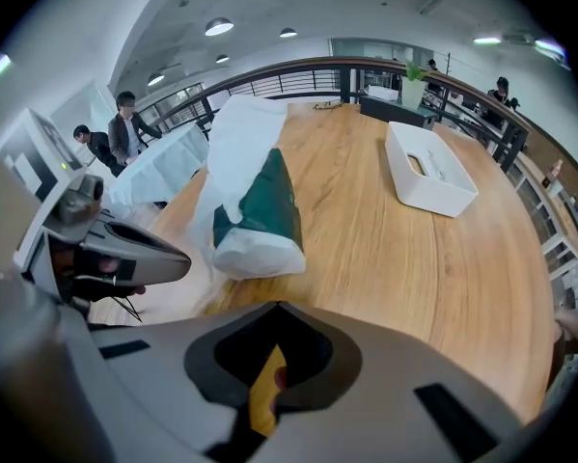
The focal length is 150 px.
point (346,145) z-depth ... 307mm
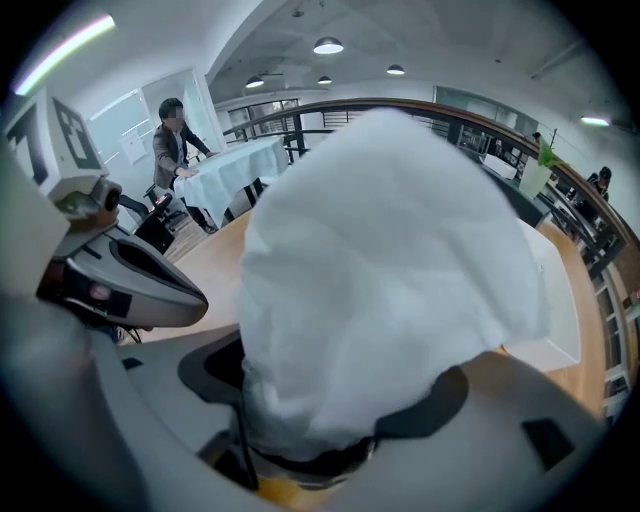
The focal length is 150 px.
point (228,300) z-depth ... 176mm
